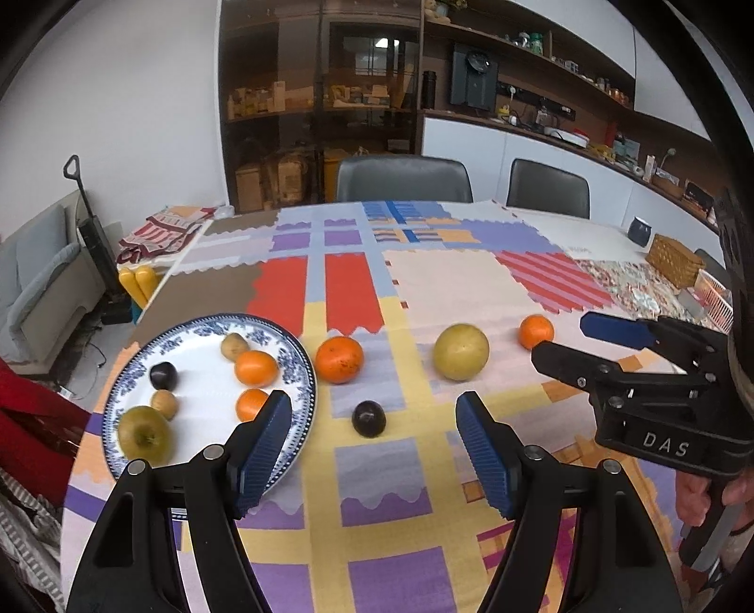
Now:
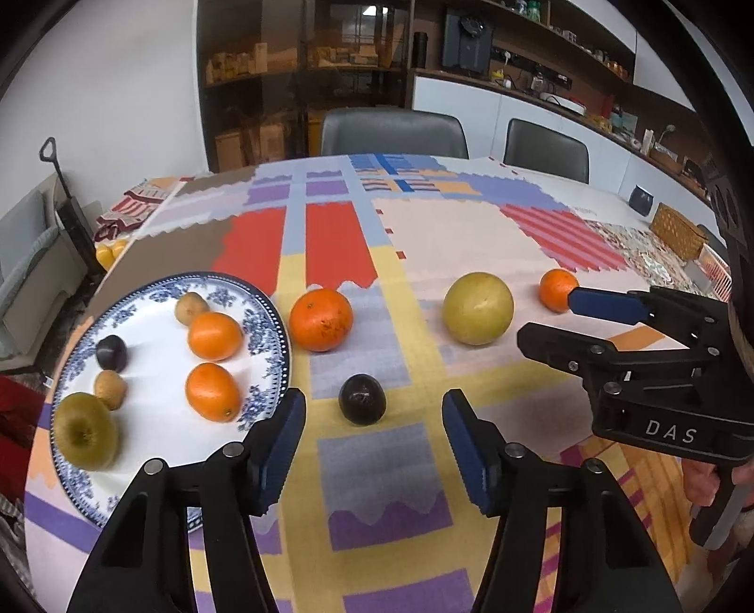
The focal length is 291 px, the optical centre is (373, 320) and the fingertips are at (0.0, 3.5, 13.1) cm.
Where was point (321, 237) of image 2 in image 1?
[338, 286]
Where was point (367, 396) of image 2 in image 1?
[372, 416]
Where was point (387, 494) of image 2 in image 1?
[385, 487]
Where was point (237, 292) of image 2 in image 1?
[271, 333]
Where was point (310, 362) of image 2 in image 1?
[331, 390]
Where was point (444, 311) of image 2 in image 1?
[434, 354]
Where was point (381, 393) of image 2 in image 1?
[383, 414]
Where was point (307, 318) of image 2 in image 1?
[329, 358]
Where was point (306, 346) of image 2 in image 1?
[328, 379]
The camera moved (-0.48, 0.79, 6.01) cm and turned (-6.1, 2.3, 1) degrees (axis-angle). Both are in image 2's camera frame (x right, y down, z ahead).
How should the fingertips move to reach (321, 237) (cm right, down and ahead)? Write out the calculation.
Match in image 1: (338, 286)
Lens distortion: too large to triangulate
Depth ~ 28.8 cm
Right of the camera ~ -5.4 cm
Down from the camera ~ -8.6 cm
From the fingertips = (right, down, depth) - fingertips = (-5.4, -8.6, 28.8) - (0.0, 3.5, 13.1) = (-5.4, -12.1, 15.7) cm
If I closed now, would that point be between the fingertips? no
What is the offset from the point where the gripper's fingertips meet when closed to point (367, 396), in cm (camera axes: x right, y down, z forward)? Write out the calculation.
Match in image 1: (372, 416)
Lens distortion: too large to triangulate
Depth ~ 14.4 cm
Right of the camera = (x - centre x) * depth / focal length = (367 - 373) * 14.4 / 291 = -0.3 cm
Down from the camera = (y - centre y) * depth / focal length = (396 - 320) * 14.4 / 291 = 3.8 cm
From the fingertips = (right, down, depth) - fingertips = (-0.3, 3.8, 14.4) - (0.0, 3.5, 13.1) = (-0.3, 0.3, 1.3) cm
If I closed now, would that point be between the fingertips? maybe
